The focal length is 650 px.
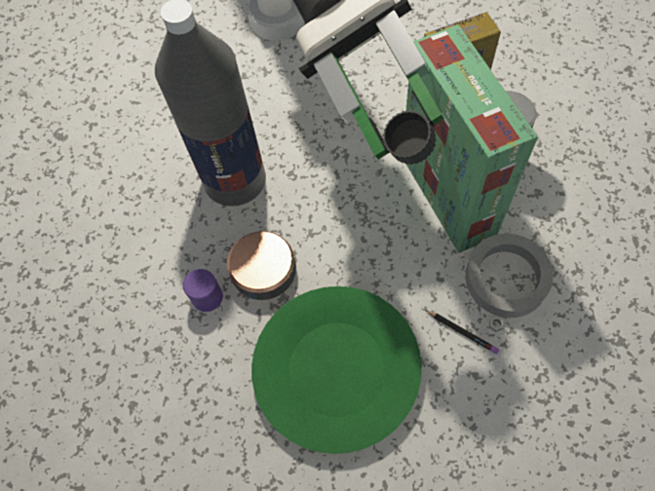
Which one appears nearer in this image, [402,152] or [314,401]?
[402,152]

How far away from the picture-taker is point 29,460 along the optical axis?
30.10 inches

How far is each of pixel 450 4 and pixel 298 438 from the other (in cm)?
71.2

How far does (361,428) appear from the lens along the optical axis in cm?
74.7

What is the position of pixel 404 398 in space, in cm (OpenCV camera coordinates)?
(8.9, 17.9, 75.5)

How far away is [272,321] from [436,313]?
8.02 inches

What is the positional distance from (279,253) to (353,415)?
218 millimetres

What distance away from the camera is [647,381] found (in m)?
0.763

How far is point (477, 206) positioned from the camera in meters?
0.735

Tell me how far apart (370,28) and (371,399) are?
1.370 feet

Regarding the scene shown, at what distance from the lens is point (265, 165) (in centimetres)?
92.1

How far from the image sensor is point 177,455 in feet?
2.485

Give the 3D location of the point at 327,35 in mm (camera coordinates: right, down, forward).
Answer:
(0, -210, 649)

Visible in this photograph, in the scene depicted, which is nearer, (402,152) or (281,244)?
(402,152)

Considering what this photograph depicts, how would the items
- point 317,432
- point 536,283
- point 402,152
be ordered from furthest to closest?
1. point 536,283
2. point 317,432
3. point 402,152

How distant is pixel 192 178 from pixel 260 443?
0.377m

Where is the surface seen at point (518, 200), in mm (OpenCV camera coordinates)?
(260, -62, 877)

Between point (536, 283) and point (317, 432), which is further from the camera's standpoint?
point (536, 283)

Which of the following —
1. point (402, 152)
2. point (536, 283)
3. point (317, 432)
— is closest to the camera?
point (402, 152)

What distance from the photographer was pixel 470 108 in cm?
66.6

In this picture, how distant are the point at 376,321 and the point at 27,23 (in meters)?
0.744

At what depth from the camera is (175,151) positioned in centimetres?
93.8

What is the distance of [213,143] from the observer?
76.0cm
